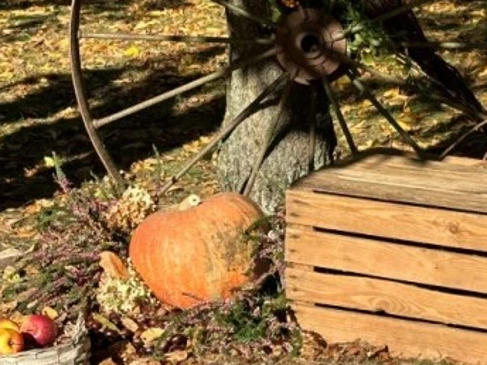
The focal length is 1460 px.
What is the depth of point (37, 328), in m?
4.93
